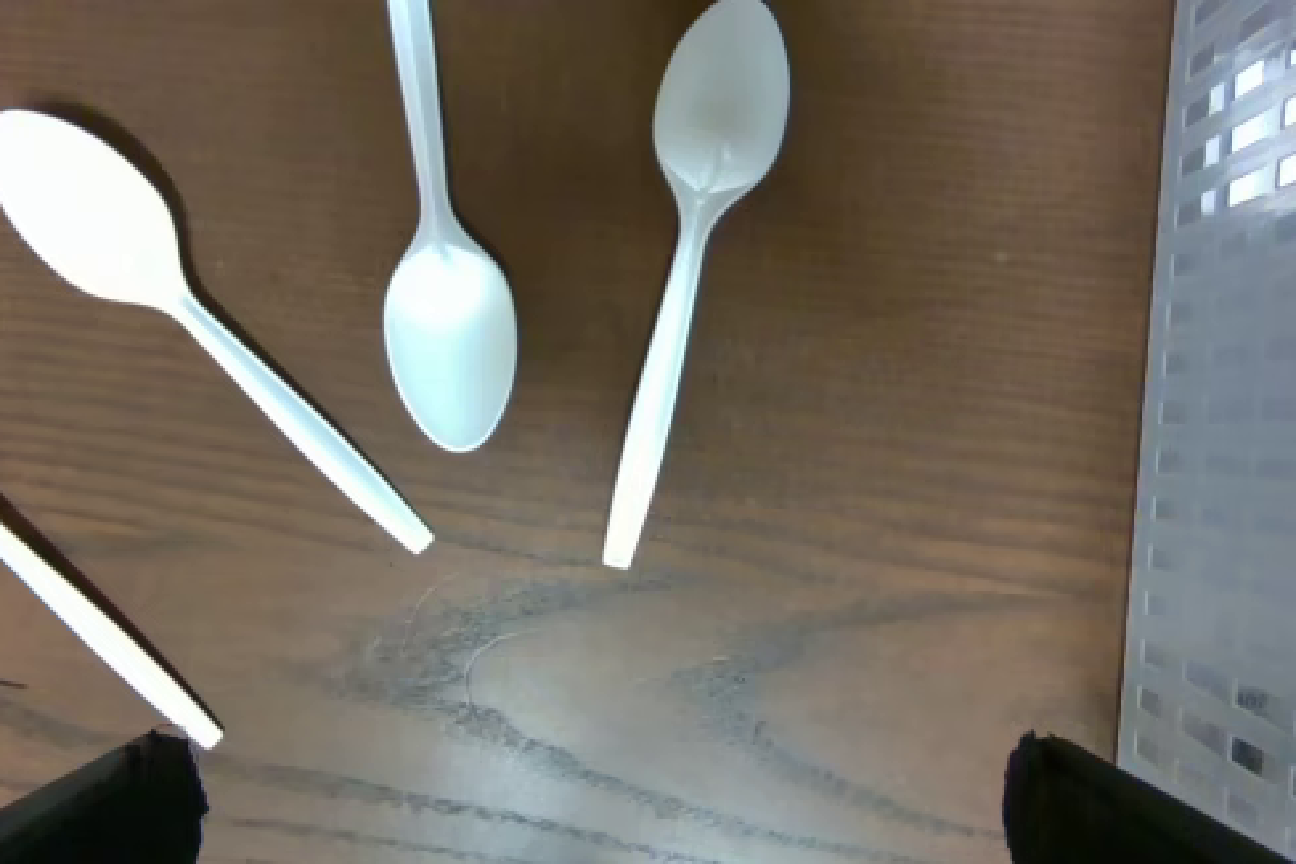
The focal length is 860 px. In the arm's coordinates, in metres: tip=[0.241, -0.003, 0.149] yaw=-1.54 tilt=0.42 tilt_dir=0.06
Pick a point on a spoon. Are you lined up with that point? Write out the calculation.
Spoon: pixel (83, 202)
Going straight down, the gripper lands at: (596, 574)
Gap right in the picture ≈ -0.148 m
Gap up in the picture ≈ 0.106 m
Picture right, in the arm's axes = (cos(yaw), sin(yaw)) = (cos(-1.54), sin(-1.54)) = (0.031, -1.000)
Picture up, in the arm's axes = (-sin(yaw), cos(yaw)) = (1.000, 0.031)
Move = gap right * picture right + gap up * picture up = -0.148 * (0.031, -1.000) + 0.106 * (1.000, 0.031) = (0.101, 0.151) m
New position = tip + move = (0.241, -0.003) + (0.101, 0.151) = (0.342, 0.148) m
Length of the move = sqrt(0.101^2 + 0.151^2) = 0.182 m
Lined up (within 0.02 m)? 0.182 >= 0.02, so no
